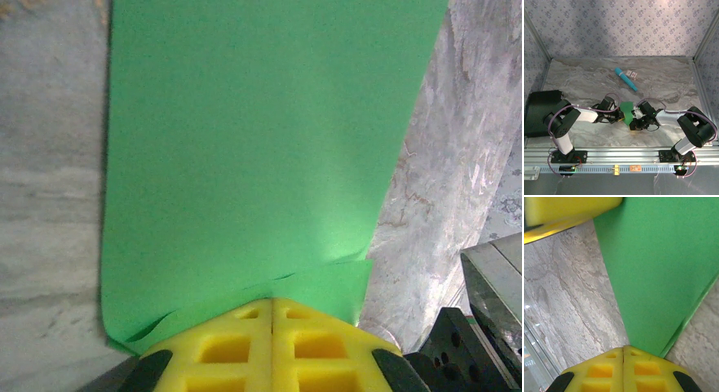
depth to point x=171, y=64 (centimeters) = 5.0
point x=456, y=146 compared to the paper at pixel x=245, y=163, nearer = paper at pixel x=245, y=163
farther item, point x=149, y=342 vs point x=470, y=363 = point x=470, y=363
estimated depth of point x=74, y=132 (centimeters) = 4.4
point x=502, y=273 → the paper at pixel x=245, y=163 length (centimeters) = 9.4
depth at point x=336, y=305 (centimeters) = 12.0
